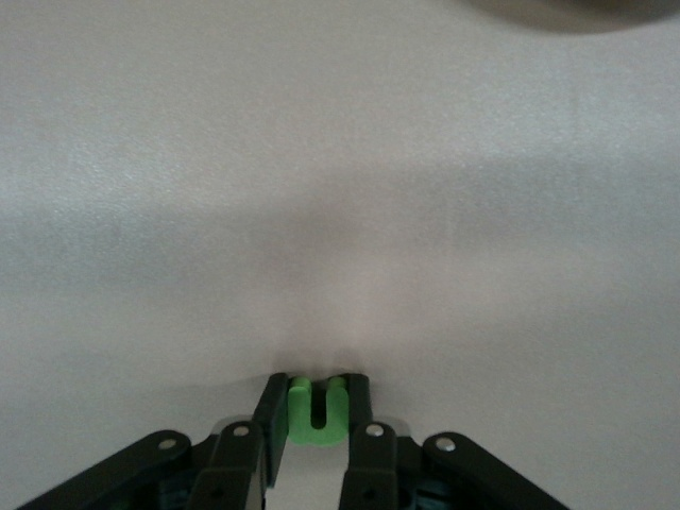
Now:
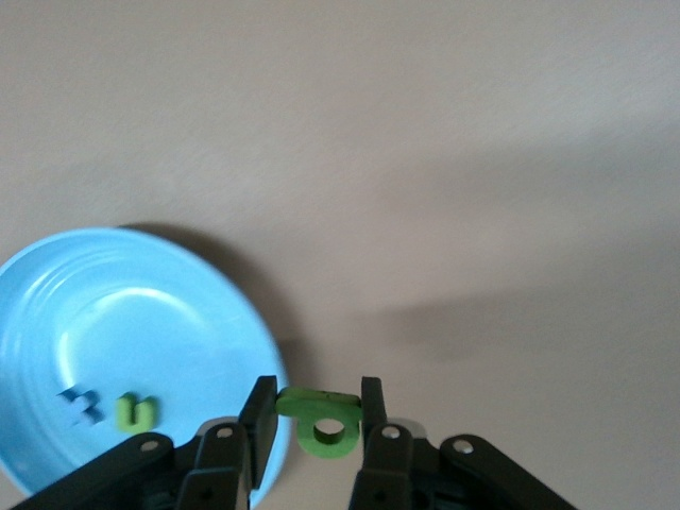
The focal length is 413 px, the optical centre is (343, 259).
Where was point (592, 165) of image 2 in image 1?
[20, 235]
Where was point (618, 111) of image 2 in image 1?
[47, 163]
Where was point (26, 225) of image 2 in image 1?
out of view
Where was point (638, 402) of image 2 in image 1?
out of view
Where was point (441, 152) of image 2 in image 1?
out of view
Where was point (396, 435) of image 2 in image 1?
on the gripper
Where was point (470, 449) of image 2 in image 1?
on the gripper
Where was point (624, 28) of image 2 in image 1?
[38, 47]
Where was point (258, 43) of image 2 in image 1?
out of view
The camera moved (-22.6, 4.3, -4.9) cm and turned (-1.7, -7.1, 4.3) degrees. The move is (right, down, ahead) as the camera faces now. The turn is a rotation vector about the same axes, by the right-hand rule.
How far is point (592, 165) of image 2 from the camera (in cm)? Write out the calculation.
In image 1: (20, 235)
Lens distortion: small
With the camera's turn undone = (20, 235) rotated by (1.7, 7.1, -4.3) degrees = (94, 246)
Disparity in x = 94 - 592 = -498 px
Pixels from centre = 94 - 343 = -249 px
Depth = (focal length × move right - pixels from centre × move ahead) / disparity = (413 × (-22.6) - (-249) × (-4.9)) / (-498) = (-9333.8 - 1220.1) / (-498) = -10553.9 / (-498) = 21.2 cm
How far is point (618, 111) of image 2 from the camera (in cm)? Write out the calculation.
In image 1: (47, 163)
Lens distortion: small
With the camera's turn undone = (47, 163) rotated by (1.7, 7.1, -4.3) degrees = (111, 177)
Disparity in x = 111 - 618 = -507 px
Pixels from centre = 111 - 343 = -232 px
Depth = (focal length × move right - pixels from centre × move ahead) / disparity = (413 × (-22.6) - (-232) × (-4.9)) / (-507) = (-9333.8 - 1136.8) / (-507) = -10470.6 / (-507) = 20.7 cm
